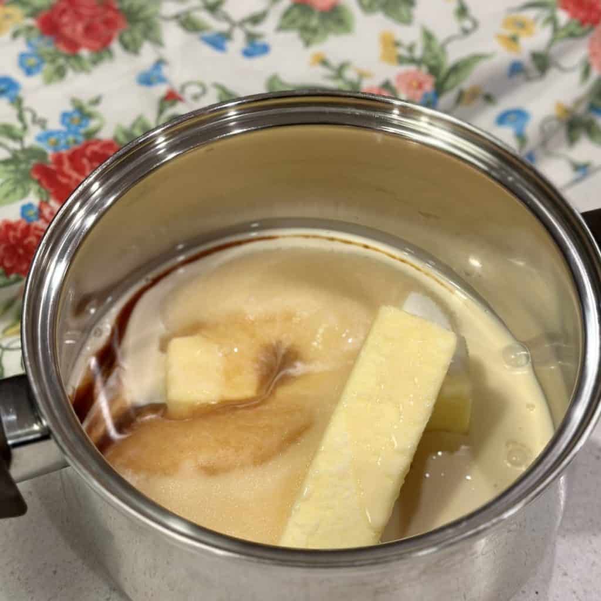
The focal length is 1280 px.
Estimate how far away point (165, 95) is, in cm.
64.6
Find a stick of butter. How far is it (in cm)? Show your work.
Location: (371, 434)
Opposite edges: (319, 548), (424, 319)
Size in pixels = √((424 - 319)² + (548 - 319)²) = 252 px
Real size ≈ 9.6 cm
Distance from the camera = focal length · real size / size in pixels = 1280 · 9.6 / 252 = 48.8 cm
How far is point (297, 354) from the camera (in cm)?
55.7
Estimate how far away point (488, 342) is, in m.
0.573
